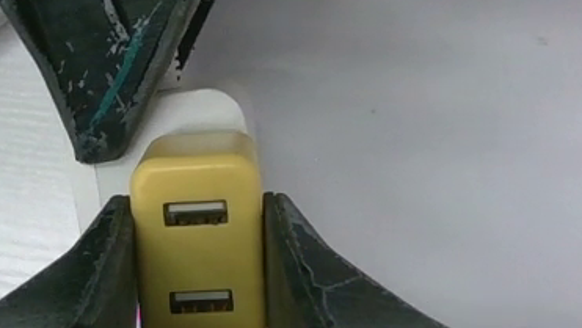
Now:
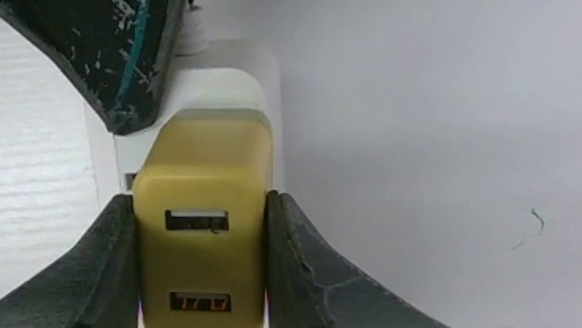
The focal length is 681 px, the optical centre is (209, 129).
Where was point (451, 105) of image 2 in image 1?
[488, 257]
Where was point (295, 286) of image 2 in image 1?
on the gripper
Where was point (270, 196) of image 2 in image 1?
on the gripper
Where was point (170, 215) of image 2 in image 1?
moved
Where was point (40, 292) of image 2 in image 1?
on the gripper
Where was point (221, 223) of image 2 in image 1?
moved
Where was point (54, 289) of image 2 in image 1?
on the gripper
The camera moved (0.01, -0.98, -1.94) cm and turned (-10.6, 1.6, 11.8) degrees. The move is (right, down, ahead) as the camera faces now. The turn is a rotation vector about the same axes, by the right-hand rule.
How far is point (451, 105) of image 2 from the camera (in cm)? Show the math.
Match in image 1: (488, 257)
Lens distortion: small
Without the rotation = (488, 257) rotated by (10.6, -1.6, -11.8) degrees = (471, 73)
Shift in y = 73 - 105 = -32 px
Pixels from centre = 73 - 129 = -56 px
Depth = (focal length * move down - pixels from centre * move ahead) / shift = (681 * (-0.98) - (-56) * (-1.94)) / (-32) = (-667.38 - 108.64) / (-32) = -776.02 / (-32) = 24.3 cm
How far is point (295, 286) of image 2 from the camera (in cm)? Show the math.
Match in image 1: it moves with the camera, so can't triangulate
Estimated depth ≈ 9.4 cm
